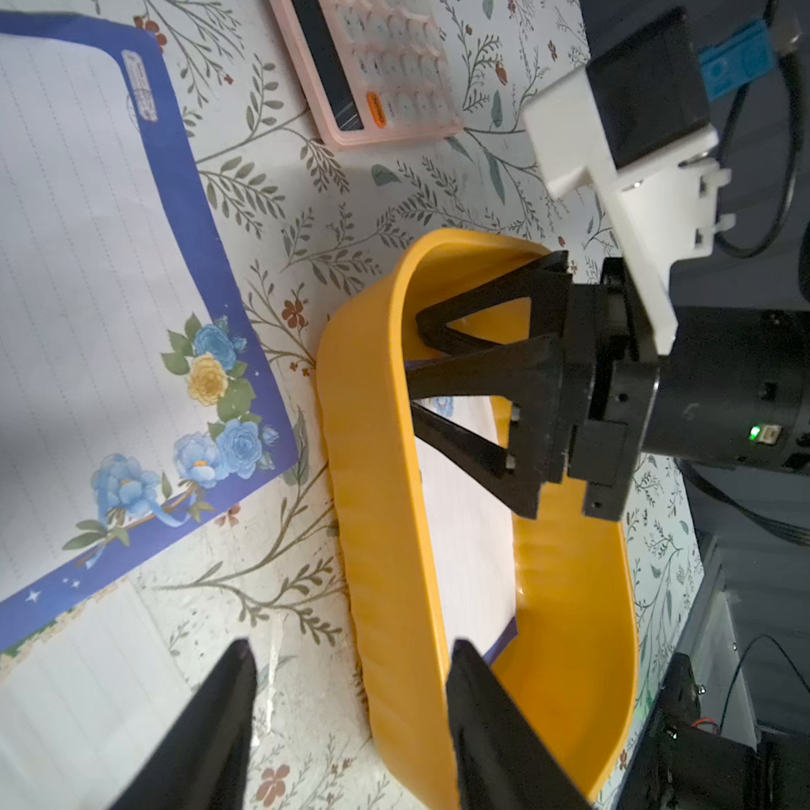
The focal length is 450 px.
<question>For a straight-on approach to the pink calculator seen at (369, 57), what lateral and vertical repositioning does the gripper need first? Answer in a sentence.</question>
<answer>Lining up the fingers on the pink calculator seen at (369, 57) means moving them 11 mm to the right and 132 mm up.</answer>
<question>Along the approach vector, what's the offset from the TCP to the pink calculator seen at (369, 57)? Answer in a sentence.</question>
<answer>Moving straight along its axis, the tool tip reaches the level of the pink calculator seen at (369, 57) after 220 mm.</answer>
